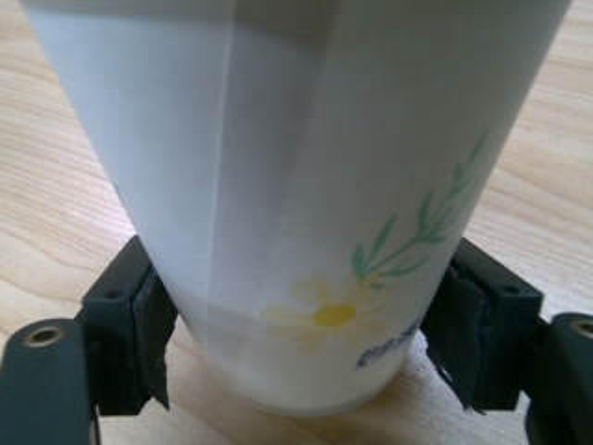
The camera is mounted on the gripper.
> Tell me the distance from the viewpoint to pixel [204, 280]. Use cm.
5.9cm
> What is the distance between the camera and the white paper cup located at [302, 186], in cm?
4.3cm
> Tell me if pixel [506, 406] is beyond 4cm from the camera.
yes
> I'm wondering how far pixel [547, 188] is from the white paper cup located at [302, 186]. Use cm.
13.5cm
> What's the distance to pixel [291, 325] from the camera position, in cm?
6.3cm
> Need depth of pixel [308, 423] from the camera. Use cm.
10.2cm
> Depth estimate for pixel [547, 188], please. Use cm.
14.8cm
> Distance between pixel [506, 406] and pixel [204, 280] please
Use cm.
5.9cm
